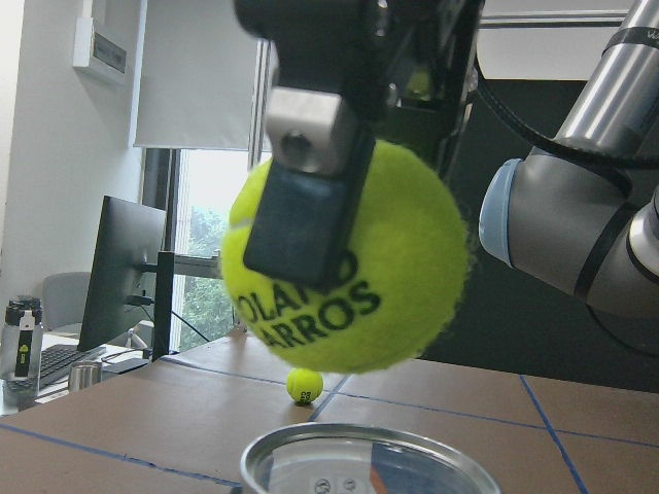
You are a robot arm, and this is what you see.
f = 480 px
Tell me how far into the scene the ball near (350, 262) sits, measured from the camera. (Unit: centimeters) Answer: 16.5 cm
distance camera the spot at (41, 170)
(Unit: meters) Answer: 2.225 m
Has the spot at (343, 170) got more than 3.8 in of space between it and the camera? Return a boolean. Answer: True
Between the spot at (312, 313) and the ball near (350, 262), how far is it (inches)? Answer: 1.0 in
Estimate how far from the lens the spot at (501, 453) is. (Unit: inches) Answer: 28.6 in
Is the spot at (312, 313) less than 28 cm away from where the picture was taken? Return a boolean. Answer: True
